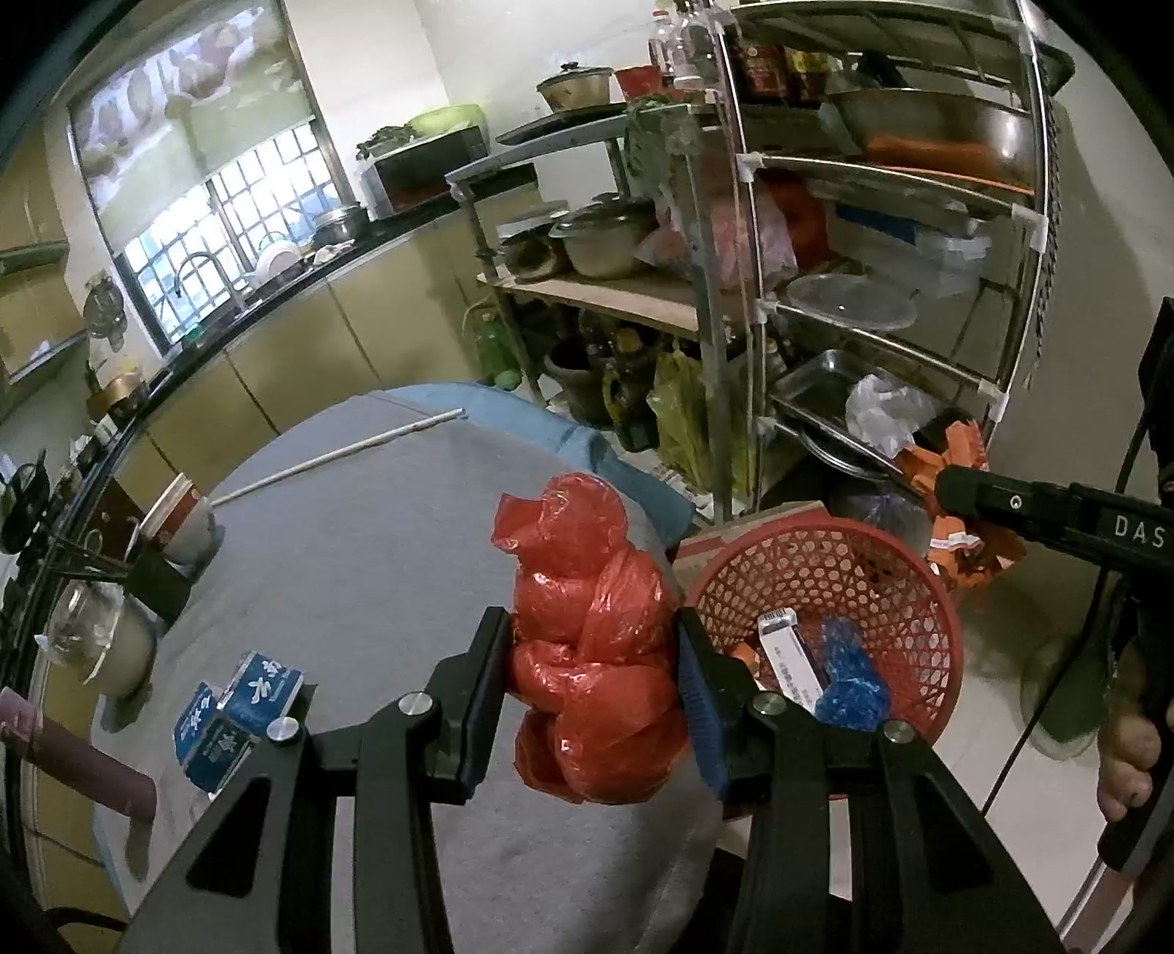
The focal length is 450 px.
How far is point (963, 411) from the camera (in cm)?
46.2
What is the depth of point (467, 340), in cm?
160.5
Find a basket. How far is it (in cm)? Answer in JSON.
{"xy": [817, 564], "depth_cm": 38.6}
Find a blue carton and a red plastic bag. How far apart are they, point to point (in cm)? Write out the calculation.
Blue carton: at (263, 690), depth ~ 27.0 cm
Red plastic bag: at (601, 733), depth ~ 8.5 cm
Difference across the image ~ 28.2 cm
Depth difference = 27.0 - 8.5 = 18.5 cm
Straight-line distance = sqrt(difference across the image**2 + depth difference**2) = sqrt(28.2**2 + 18.5**2) = 33.7 cm
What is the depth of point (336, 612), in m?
0.36
